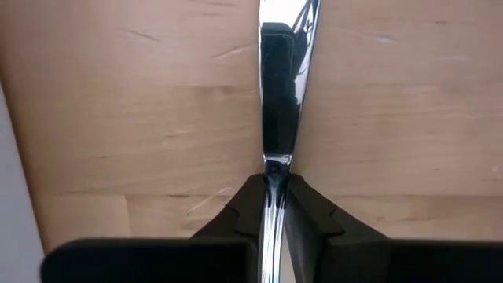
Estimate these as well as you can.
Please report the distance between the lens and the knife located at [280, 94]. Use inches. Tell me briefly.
3.6 inches from the camera.
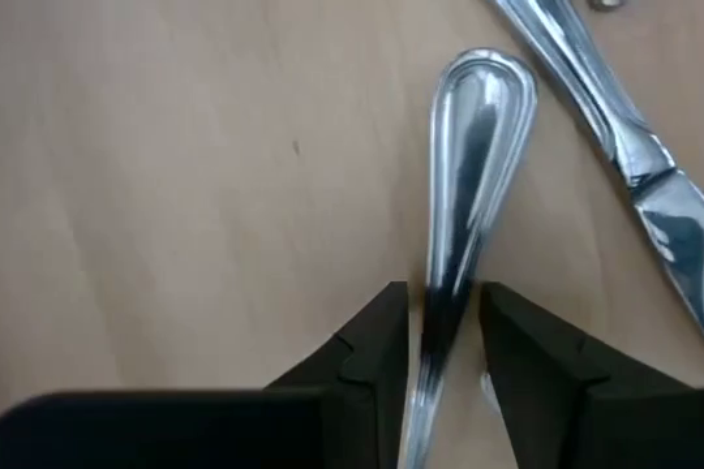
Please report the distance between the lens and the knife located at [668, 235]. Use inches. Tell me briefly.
3.9 inches from the camera.
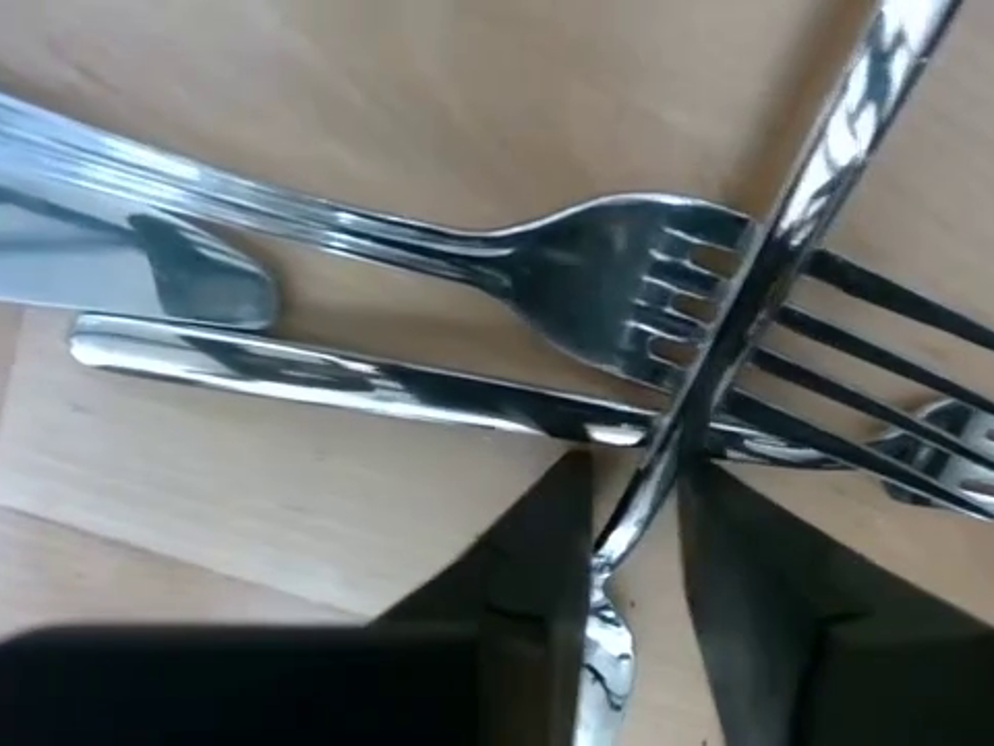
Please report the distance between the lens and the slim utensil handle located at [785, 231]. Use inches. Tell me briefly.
3.4 inches from the camera.
